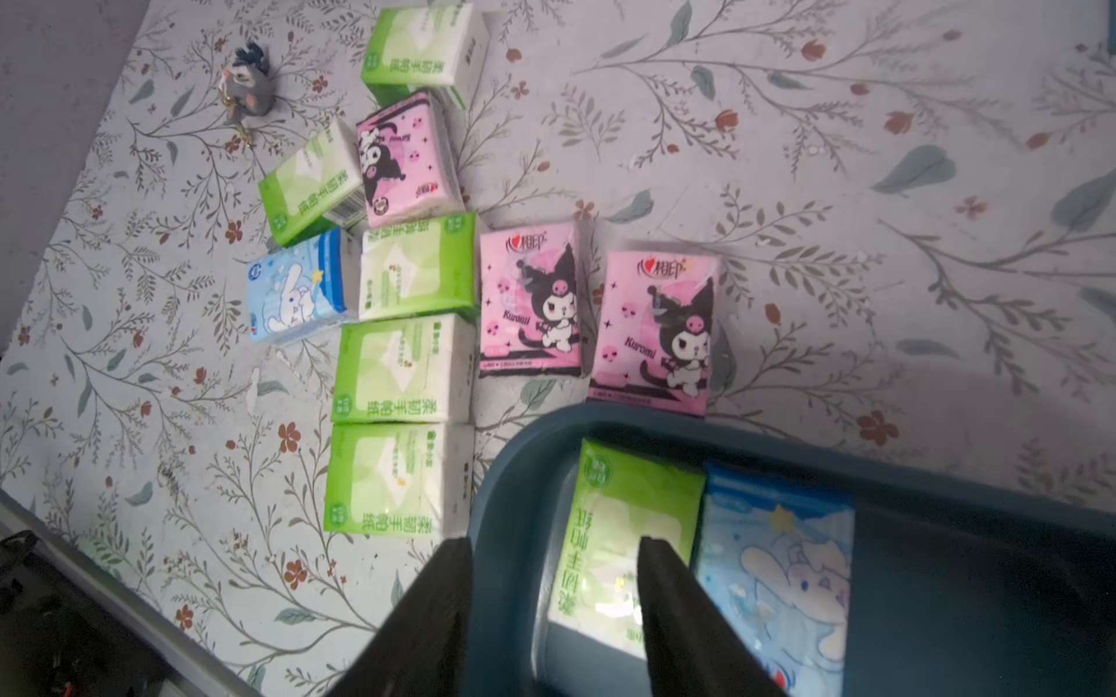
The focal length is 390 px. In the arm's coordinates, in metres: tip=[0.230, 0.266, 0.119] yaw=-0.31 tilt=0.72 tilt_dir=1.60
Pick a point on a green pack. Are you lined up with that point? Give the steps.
Green pack: at (637, 497)
Spot straight below the gripper: (605, 509)
Offset right in the image ≈ 0.013 m
Offset up in the image ≈ 0.004 m
Image right, in the arm's axes = (cos(yaw), sin(yaw)) = (cos(-0.31), sin(-0.31)) = (0.952, -0.305)
Image up, in the arm's axes = (-sin(yaw), cos(yaw)) = (0.305, 0.952)
Move = offset right × image right + offset up × image up = 0.013 × (0.952, -0.305) + 0.004 × (0.305, 0.952) = (0.014, 0.000) m
New position = tip + move = (0.230, 0.266) + (0.014, 0.000) = (0.244, 0.266) m
Distance to move = √(0.014² + 0.000²) = 0.014 m
Lined up (within 0.02 m)? 0.014 < 0.02, so yes
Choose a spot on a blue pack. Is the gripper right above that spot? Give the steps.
Blue pack: at (304, 281)
Spot straight below the gripper: (605, 509)
Offset right in the image ≈ -0.183 m
Offset up in the image ≈ 0.112 m
Image right, in the arm's axes = (cos(yaw), sin(yaw)) = (cos(-0.31), sin(-0.31)) = (0.952, -0.305)
Image up, in the arm's axes = (-sin(yaw), cos(yaw)) = (0.305, 0.952)
Move = offset right × image right + offset up × image up = -0.183 × (0.952, -0.305) + 0.112 × (0.305, 0.952) = (-0.140, 0.162) m
New position = tip + move = (0.230, 0.266) + (-0.140, 0.162) = (0.090, 0.428) m
Distance to move = √((-0.140)² + 0.162²) = 0.214 m
Lined up (within 0.02 m)? 0.214 ≥ 0.02, so no
